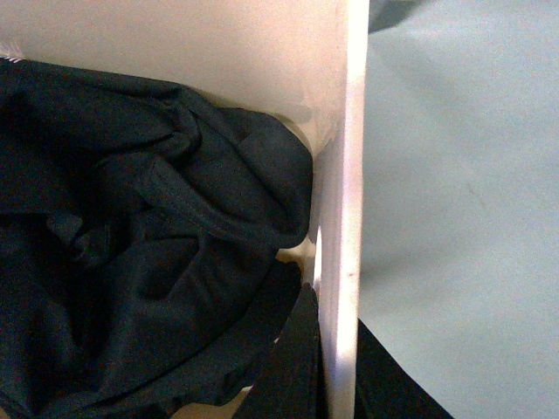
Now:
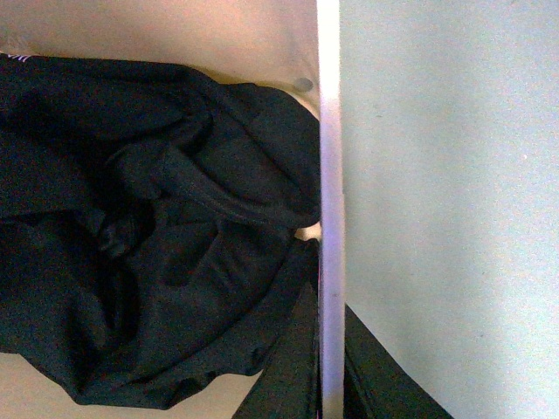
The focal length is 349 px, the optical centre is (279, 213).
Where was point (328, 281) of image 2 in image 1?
moved
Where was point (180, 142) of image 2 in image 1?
moved
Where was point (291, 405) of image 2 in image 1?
on the gripper
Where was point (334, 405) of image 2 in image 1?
on the gripper
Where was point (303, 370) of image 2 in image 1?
on the gripper
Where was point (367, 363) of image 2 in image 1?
on the gripper
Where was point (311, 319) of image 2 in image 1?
on the gripper
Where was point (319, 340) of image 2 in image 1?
on the gripper
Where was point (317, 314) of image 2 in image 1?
on the gripper
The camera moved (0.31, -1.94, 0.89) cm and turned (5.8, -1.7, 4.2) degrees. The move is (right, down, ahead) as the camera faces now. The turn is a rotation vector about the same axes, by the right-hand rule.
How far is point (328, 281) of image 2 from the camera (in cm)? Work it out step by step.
Match in image 1: it moved, so can't triangulate
Depth ≈ 7.7 cm
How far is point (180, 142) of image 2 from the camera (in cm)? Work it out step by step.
Match in image 1: it moved, so can't triangulate
Depth ≈ 24.9 cm
